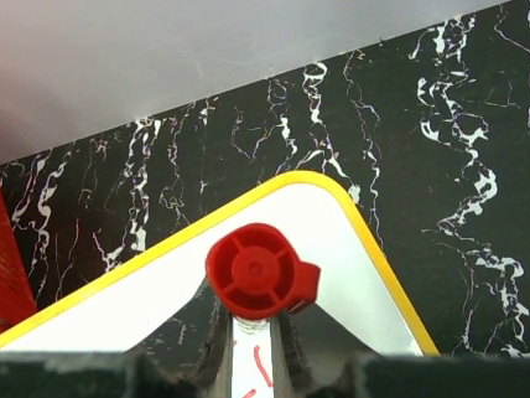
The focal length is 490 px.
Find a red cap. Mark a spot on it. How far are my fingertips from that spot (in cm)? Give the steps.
Where the fingertips would meet: pixel (255, 277), depth ≈ 14.9 cm
Red cap: pixel (258, 275), depth ≈ 8.9 cm
Forward = object depth - fingertip depth = 8.9 - 14.9 = -6.0 cm
Right of the fingertips ≈ 0.1 cm
Down from the fingertips ≈ -0.8 cm
Distance = √(forward² + right² + down²) = √((-6.0)² + 0.1² + (-0.8)²) = 6.1 cm
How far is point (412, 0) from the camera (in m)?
0.476
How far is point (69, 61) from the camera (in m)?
0.529
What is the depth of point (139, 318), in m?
0.228
